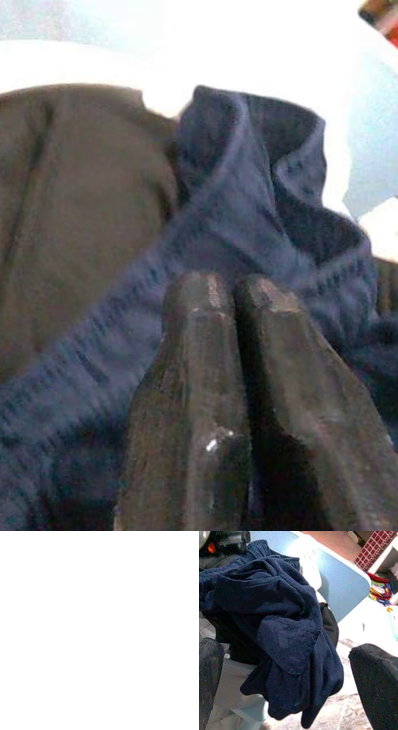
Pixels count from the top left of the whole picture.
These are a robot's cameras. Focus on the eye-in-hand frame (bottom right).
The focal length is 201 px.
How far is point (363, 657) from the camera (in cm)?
9.1
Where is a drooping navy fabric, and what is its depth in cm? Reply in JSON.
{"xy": [288, 654], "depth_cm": 22.4}
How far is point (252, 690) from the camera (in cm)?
27.3
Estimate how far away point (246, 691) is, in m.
0.280
